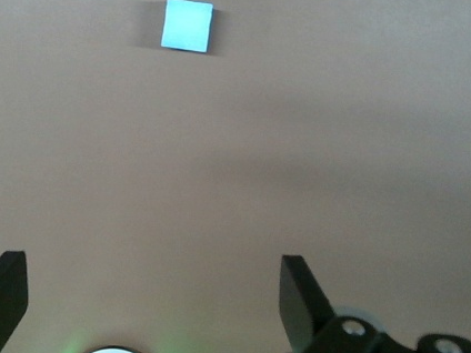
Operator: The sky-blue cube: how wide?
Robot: I'd say 0.057 m.
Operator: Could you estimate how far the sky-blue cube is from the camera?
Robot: 0.553 m.
